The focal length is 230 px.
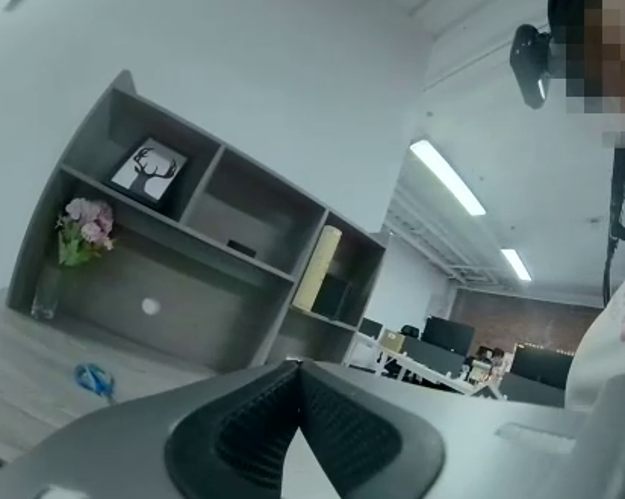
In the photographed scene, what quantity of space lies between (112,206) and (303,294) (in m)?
0.531

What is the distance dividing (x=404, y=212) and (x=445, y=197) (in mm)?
963

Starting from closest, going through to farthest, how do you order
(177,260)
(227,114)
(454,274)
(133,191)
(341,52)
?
(133,191) < (177,260) < (227,114) < (341,52) < (454,274)

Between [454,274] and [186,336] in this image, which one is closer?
[186,336]

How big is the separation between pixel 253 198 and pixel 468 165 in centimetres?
251.9

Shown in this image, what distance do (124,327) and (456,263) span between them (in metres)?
5.232

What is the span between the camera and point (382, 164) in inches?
35.25

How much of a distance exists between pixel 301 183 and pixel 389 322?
4200 millimetres

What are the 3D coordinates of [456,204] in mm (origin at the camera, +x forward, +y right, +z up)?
(2787, 1926, 596)

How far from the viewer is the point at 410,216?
371.9cm

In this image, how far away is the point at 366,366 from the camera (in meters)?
3.964

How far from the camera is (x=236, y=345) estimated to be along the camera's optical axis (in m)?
0.635

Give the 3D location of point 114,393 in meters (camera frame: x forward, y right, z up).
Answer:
(0.286, -0.356, -0.266)

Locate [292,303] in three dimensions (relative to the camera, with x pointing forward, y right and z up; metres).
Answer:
(0.569, -0.049, -0.137)

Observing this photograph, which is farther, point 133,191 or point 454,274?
point 454,274

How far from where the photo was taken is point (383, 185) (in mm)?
898

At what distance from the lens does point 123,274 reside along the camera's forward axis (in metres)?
0.486

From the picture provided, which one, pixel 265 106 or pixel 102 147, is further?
pixel 265 106

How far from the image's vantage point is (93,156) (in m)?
0.409

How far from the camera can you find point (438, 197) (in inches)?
111.26

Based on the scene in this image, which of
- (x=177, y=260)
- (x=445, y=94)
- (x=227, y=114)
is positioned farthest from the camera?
(x=445, y=94)

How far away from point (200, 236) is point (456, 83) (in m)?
2.111

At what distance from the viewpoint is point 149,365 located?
43.8 centimetres
